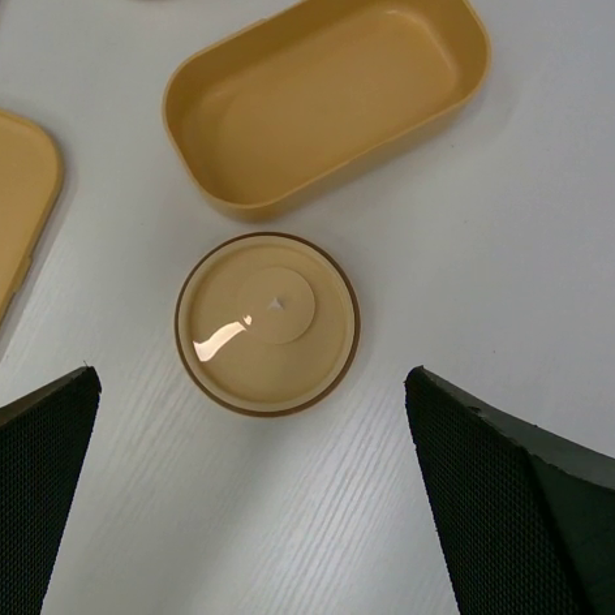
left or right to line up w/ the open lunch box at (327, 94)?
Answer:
right
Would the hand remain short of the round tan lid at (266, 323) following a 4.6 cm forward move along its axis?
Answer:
Yep
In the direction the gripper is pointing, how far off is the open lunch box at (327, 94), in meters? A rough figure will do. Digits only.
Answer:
0.24
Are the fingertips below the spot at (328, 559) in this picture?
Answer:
Nope
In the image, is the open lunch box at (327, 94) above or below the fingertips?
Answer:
Above
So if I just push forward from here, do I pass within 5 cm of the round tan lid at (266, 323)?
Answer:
Nope
